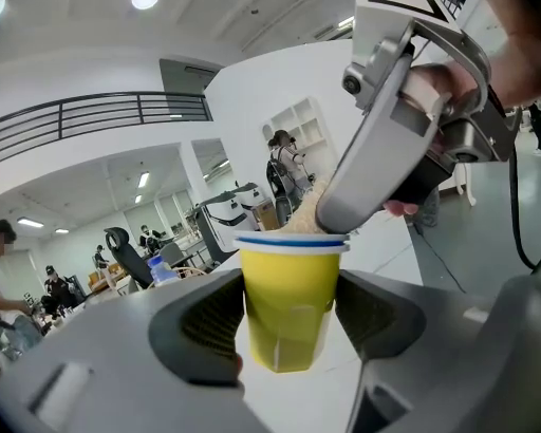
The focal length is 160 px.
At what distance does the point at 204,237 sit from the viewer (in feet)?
8.01

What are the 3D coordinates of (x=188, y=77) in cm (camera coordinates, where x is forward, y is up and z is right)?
(389.1, 450.8, -290.7)

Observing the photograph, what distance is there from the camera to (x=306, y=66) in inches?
67.71

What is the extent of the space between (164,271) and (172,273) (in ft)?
0.08

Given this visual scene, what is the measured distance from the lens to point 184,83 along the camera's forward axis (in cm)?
381.6

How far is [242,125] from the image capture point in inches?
111.85

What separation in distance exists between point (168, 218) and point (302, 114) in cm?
664.6

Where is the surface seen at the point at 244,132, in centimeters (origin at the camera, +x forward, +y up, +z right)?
(288.1, 164.7, -54.2)

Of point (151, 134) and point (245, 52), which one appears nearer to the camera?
point (151, 134)

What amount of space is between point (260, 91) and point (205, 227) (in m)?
2.50

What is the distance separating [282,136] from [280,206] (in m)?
0.84

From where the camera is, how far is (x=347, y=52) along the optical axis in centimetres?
133.6

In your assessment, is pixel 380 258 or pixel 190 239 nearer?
pixel 380 258

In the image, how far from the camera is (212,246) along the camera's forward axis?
2.43m

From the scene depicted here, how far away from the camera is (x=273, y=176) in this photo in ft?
5.88

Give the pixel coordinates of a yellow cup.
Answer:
(292, 296)

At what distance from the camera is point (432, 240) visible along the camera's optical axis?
1.26 metres

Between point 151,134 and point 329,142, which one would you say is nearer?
point 329,142
